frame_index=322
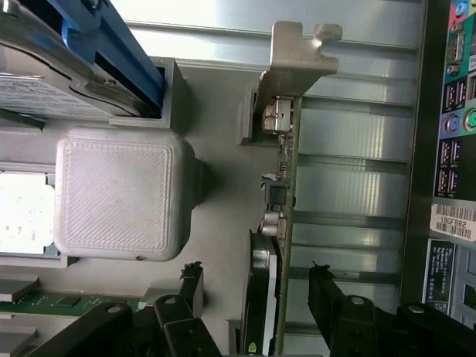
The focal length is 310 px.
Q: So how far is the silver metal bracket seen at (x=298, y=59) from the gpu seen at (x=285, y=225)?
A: About 68 mm
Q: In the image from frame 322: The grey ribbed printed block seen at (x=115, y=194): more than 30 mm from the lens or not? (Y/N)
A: Y
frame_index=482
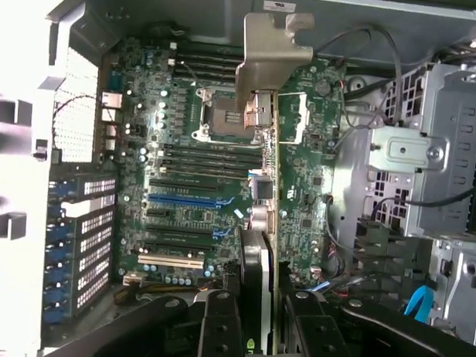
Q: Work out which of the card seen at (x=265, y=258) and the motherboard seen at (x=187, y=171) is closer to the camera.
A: The card
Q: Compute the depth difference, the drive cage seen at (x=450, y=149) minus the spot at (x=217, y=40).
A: About -56 mm
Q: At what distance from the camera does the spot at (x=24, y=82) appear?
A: About 412 mm
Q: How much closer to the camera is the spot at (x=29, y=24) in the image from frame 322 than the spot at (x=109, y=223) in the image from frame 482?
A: 318 mm
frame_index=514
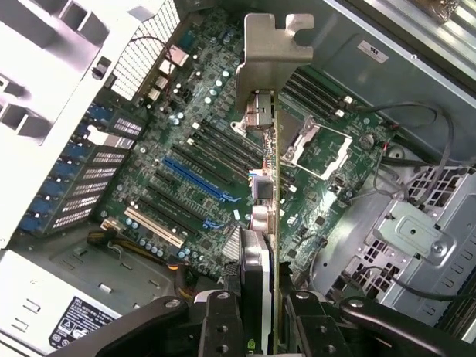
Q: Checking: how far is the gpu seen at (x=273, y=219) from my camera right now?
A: About 133 mm
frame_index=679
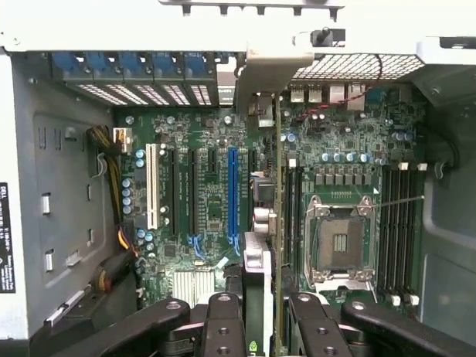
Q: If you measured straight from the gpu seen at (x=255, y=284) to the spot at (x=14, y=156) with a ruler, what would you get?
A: About 151 mm
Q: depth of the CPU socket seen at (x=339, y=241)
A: About 325 mm
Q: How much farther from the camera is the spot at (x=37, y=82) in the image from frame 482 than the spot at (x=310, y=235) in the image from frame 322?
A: 45 mm
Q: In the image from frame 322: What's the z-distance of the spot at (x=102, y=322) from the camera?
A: About 87 mm
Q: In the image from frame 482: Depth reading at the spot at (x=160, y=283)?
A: About 402 mm
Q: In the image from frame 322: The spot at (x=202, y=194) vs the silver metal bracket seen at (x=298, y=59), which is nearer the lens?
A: The silver metal bracket seen at (x=298, y=59)
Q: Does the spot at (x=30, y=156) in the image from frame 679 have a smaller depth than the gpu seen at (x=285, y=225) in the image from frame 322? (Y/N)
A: N
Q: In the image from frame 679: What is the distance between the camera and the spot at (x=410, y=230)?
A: About 324 mm
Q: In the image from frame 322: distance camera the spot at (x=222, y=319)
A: About 207 mm
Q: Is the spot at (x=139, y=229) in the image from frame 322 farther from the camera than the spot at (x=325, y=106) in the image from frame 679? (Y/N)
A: N
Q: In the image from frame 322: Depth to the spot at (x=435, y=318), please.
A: About 90 mm
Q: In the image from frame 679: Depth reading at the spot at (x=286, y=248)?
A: About 320 mm
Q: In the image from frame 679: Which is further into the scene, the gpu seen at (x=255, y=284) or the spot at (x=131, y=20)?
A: The spot at (x=131, y=20)
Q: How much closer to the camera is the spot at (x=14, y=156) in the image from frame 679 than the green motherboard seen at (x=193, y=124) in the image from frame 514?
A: 212 mm
